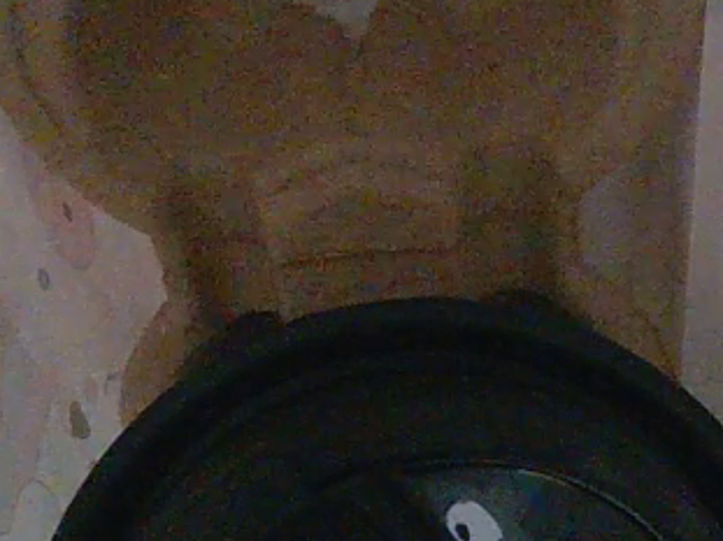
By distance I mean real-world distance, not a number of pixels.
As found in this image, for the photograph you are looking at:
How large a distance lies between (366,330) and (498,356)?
0.044ft

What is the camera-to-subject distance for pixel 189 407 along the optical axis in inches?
3.59

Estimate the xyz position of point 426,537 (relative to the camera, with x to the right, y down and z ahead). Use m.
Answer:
(0.006, 0.023, 0.078)

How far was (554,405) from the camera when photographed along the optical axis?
3.26 inches

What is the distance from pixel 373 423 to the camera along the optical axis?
0.263 ft

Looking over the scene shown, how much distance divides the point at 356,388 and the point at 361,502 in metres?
0.01

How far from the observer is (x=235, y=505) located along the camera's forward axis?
7.9 centimetres

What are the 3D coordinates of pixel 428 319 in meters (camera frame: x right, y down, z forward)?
(0.007, 0.005, 0.090)

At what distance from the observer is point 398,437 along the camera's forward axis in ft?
0.26

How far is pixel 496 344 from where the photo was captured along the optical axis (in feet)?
0.30

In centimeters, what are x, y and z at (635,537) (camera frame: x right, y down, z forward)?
(2.5, 2.4, 7.8)

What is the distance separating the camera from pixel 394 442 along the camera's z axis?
0.259 feet

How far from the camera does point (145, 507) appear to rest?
92 millimetres

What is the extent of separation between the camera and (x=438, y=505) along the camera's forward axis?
7.8 cm
